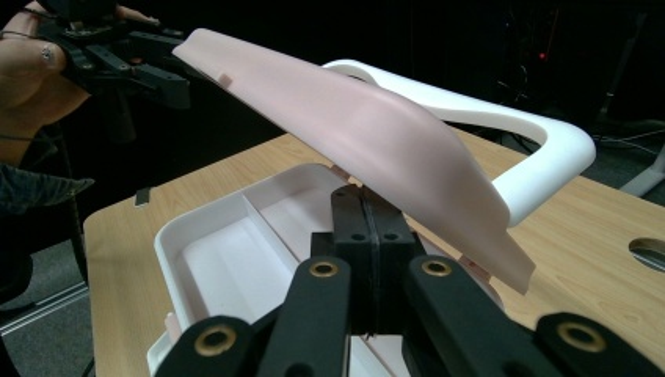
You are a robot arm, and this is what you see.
Of the surface at [41, 352] and the surface at [394, 269], the shallower in depth is the surface at [394, 269].
From where the picture was taken, the surface at [25, 102] is about 29 centimeters away.
Relative to the camera, the surface at [574, 55] sits at a depth of 175 centimeters.
Looking through the camera, the surface at [58, 73] is about 26 centimeters away.
